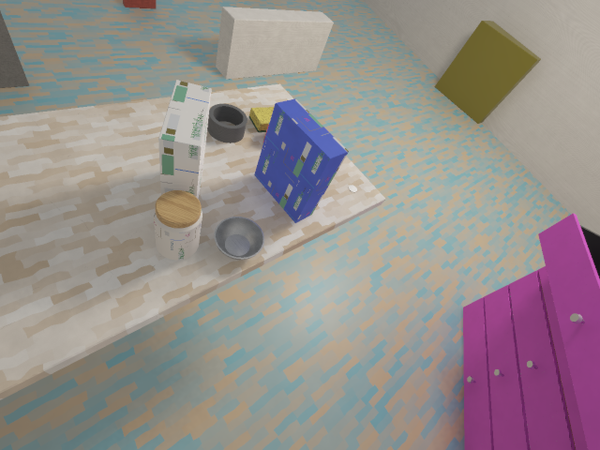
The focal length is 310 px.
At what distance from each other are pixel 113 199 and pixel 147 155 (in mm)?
140

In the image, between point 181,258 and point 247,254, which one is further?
point 247,254

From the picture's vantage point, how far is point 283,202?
72.3 centimetres

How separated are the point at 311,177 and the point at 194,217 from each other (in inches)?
9.45

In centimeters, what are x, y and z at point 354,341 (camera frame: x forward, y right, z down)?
(130.9, 23.1, 49.1)

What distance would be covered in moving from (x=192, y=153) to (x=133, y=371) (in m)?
0.875

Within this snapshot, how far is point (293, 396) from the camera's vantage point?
1.116 metres

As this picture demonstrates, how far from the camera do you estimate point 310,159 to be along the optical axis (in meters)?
0.600

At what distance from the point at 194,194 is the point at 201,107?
147mm

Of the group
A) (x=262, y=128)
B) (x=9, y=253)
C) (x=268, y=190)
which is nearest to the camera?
(x=9, y=253)

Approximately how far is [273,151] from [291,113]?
0.325 ft

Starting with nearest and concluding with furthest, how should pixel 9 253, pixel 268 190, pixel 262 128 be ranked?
pixel 9 253, pixel 268 190, pixel 262 128

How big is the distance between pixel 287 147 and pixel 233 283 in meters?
0.802

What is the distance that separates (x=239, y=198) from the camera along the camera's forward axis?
713 mm

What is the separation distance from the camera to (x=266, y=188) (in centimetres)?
75.1

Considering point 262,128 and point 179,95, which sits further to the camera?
point 262,128

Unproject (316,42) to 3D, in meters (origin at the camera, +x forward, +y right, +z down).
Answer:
(2.317, 0.122, -1.359)

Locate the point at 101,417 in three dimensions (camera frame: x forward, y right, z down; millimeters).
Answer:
(918, -586, 569)

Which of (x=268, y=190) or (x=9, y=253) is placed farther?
(x=268, y=190)

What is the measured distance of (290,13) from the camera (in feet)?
6.889

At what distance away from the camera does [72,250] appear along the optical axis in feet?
1.747

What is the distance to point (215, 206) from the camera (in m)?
0.678

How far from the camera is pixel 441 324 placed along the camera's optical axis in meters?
1.500
